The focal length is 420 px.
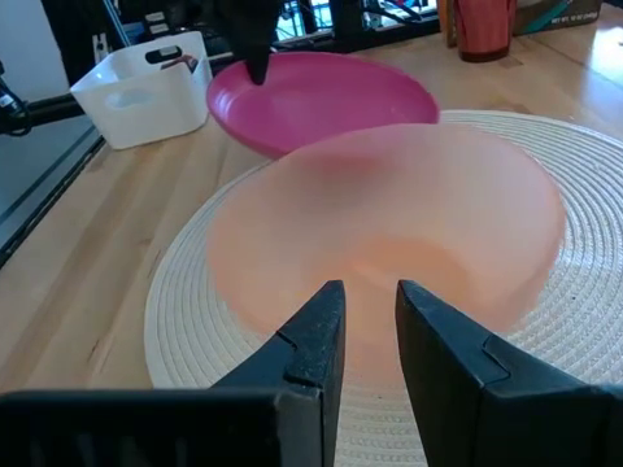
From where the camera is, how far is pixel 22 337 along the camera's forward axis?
29.9 centimetres

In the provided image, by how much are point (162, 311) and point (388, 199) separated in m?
0.165

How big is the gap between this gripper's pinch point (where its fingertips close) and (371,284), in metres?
0.142

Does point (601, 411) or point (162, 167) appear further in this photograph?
point (162, 167)

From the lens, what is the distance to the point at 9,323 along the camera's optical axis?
0.315 metres

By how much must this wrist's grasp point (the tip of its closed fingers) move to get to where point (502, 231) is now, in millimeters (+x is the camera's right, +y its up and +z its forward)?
(85, 20, 112)

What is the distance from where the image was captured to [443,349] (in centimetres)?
7.3

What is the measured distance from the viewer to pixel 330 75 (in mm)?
416

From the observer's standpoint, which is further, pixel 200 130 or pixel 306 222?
pixel 200 130

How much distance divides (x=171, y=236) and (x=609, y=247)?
315 mm

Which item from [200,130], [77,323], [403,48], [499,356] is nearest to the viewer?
[499,356]

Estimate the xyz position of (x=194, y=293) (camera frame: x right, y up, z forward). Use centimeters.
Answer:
(-7.9, -4.1, 29.2)

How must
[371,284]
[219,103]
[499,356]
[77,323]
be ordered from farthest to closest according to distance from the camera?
1. [219,103]
2. [77,323]
3. [371,284]
4. [499,356]

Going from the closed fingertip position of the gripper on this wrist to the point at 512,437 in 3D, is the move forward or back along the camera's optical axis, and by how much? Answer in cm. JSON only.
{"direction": "back", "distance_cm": 5.6}

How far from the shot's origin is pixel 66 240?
39.1 cm

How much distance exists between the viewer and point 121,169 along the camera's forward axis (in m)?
0.492

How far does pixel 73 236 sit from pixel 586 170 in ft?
1.413

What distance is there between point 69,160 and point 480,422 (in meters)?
0.620

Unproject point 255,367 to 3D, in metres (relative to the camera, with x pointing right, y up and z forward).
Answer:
(-0.008, -0.020, 0.064)

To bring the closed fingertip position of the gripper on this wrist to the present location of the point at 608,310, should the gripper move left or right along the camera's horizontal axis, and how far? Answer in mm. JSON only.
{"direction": "right", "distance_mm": 134}

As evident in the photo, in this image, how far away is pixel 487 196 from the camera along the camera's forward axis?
0.227 m

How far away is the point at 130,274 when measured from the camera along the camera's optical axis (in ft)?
1.077

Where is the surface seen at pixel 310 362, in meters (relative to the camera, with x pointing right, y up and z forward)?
(0.000, -0.020, 0.065)

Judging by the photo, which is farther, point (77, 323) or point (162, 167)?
point (162, 167)

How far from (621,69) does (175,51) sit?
1.871ft

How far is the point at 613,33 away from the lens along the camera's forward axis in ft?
1.613

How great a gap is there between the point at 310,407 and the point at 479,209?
21.0 centimetres
